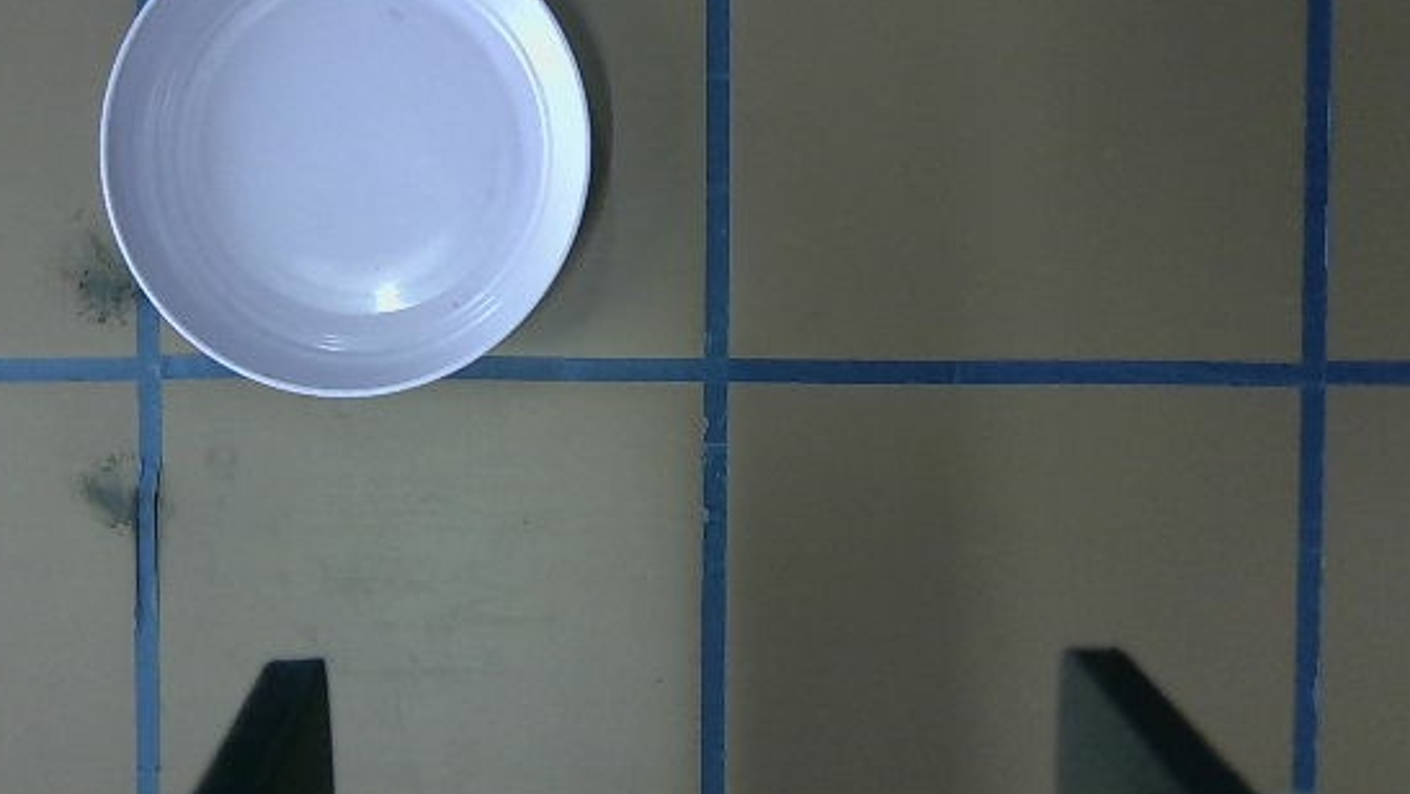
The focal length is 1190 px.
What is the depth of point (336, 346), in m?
0.48
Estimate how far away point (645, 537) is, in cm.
49.0
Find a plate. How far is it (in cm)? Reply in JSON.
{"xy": [346, 127], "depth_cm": 49.2}
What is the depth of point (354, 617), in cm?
49.7
